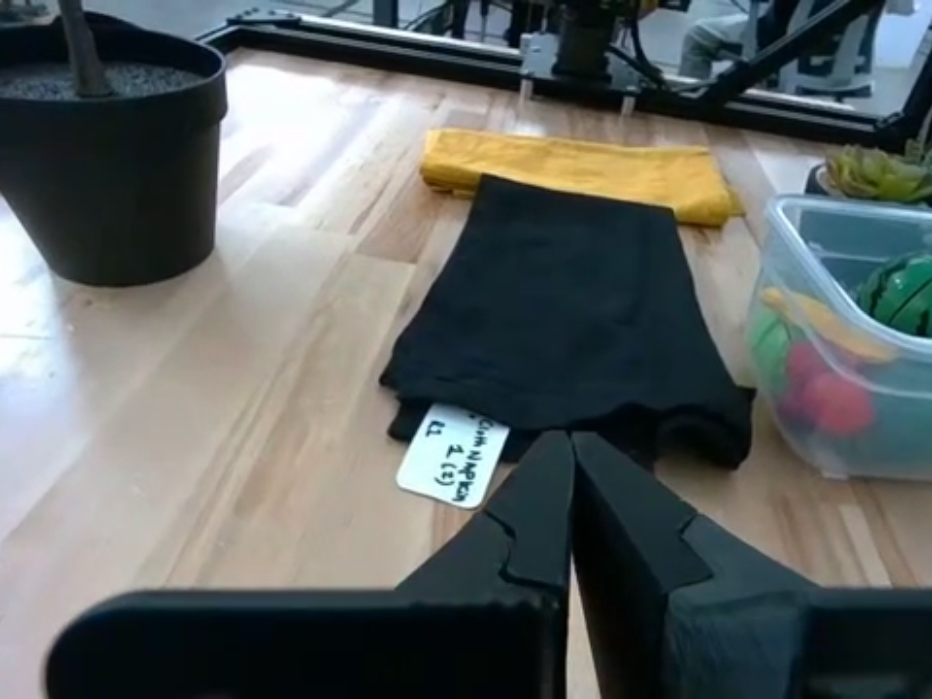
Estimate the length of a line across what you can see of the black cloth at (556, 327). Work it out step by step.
Physical span ≈ 15.4 cm
Edges: (421, 303), (721, 358)
Span in pixels = sqrt((721 - 421)^2 + (358 - 303)^2) = 305 px
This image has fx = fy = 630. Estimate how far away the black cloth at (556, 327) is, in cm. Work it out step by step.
Distance from the camera = focal length * physical span / span in pixels = 630 * 15.4 / 305 = 31.8 cm
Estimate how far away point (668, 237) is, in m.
0.406
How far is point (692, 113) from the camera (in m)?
0.670
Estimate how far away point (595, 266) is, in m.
0.375
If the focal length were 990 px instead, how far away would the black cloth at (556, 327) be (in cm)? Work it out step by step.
Distance from the camera = focal length * physical span / span in pixels = 990 * 15.4 / 305 = 50.0 cm
